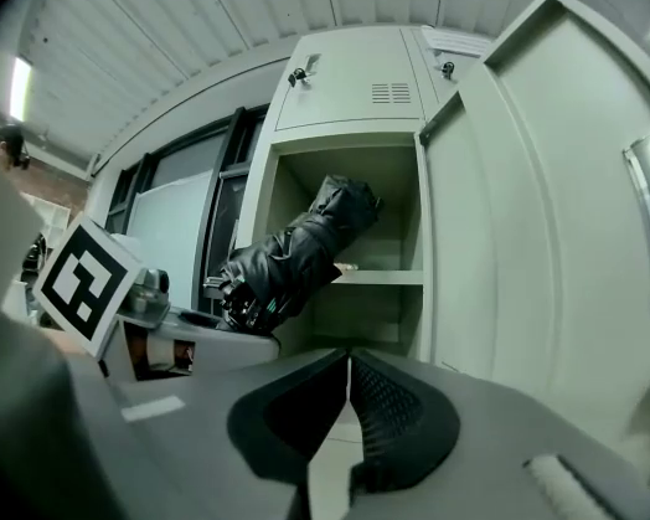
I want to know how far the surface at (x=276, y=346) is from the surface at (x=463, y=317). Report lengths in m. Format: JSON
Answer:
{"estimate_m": 0.179}
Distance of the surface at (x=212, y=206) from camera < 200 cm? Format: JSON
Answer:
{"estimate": true}
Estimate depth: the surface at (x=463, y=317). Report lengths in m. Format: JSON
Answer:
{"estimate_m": 0.153}
